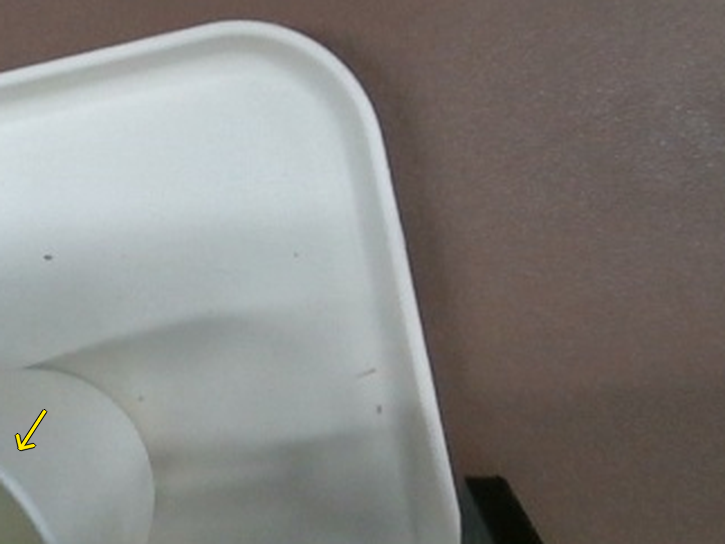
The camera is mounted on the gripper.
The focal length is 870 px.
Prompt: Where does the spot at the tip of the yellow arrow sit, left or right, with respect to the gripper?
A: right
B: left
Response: B: left

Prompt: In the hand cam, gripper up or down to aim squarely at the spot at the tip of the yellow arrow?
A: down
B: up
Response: B: up

